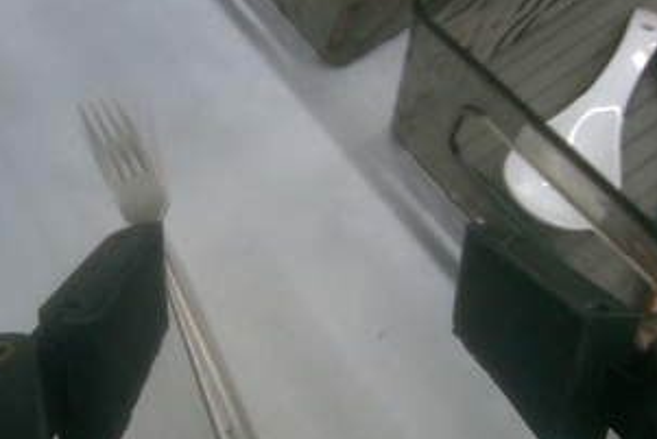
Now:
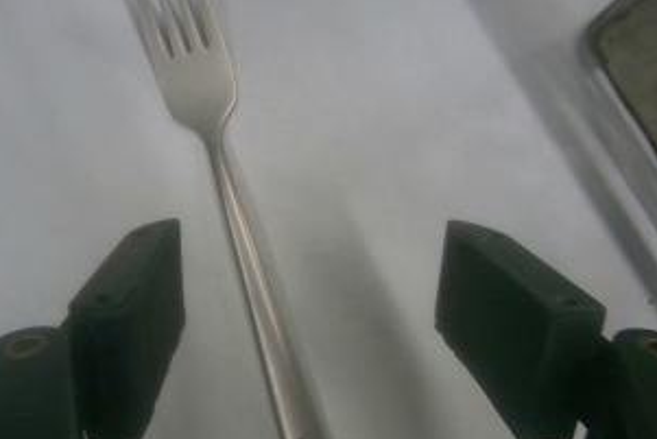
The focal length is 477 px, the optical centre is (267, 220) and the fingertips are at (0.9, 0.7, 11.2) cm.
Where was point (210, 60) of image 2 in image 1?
[149, 180]
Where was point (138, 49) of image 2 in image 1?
[102, 181]
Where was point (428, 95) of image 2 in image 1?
[296, 181]
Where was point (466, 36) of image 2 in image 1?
[315, 140]
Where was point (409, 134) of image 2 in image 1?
[286, 209]
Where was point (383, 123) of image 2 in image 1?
[268, 204]
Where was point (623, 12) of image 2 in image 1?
[409, 111]
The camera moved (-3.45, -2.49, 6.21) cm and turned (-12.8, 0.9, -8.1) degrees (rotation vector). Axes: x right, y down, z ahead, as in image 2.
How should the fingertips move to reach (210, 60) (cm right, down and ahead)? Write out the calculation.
In image 1: (149, 180)
Lens distortion: small
Corrected for the turn = (149, 180) rotated by (12.8, -0.9, 8.1) degrees = (150, 51)
Disparity in x = 150 - 210 = -60 px
Pixels from centre = 150 - 267 = -117 px
Depth = (focal length × move right - pixels from centre × move ahead) / disparity = (477 × (-3.45) - (-117) × 6.21) / (-60) = (-1645.65 - (-726.57)) / (-60) = -919.08 / (-60) = 15.3 cm
Right of the camera = (x - centre x) × depth / focal length = (210 - 267) × 15.3 / 477 = -1.8 cm
Down from the camera = (y - centre y) × depth / focal length = (60 - 220) × 15.3 / 477 = -5.1 cm
From the fingertips = (right, down, depth) - fingertips = (-1.8, -5.1, 15.3) - (0.9, 0.7, 11.2) = (-2.7, -5.8, 4.1) cm
Between the fingers? no
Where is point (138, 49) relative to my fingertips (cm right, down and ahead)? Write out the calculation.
In image 1: (102, 181)
Lens distortion: small
Corrected for the turn = (102, 181) rotated by (12.8, -0.9, 8.1) degrees = (100, 44)
Disparity in x = 100 - 138 = -38 px
Pixels from centre = 100 - 267 = -167 px
Depth = (focal length × move right - pixels from centre × move ahead) / disparity = (477 × (-3.45) - (-167) × 6.21) / (-38) = (-1645.65 - (-1037.07)) / (-38) = -608.58 / (-38) = 16.0 cm
Right of the camera = (x - centre x) × depth / focal length = (138 - 267) × 16.0 / 477 = -4.3 cm
Down from the camera = (y - centre y) × depth / focal length = (49 - 220) × 16.0 / 477 = -5.7 cm
From the fingertips = (right, down, depth) - fingertips = (-4.3, -5.7, 16.0) - (0.9, 0.7, 11.2) = (-5.2, -6.4, 4.8) cm
Between the fingers? no
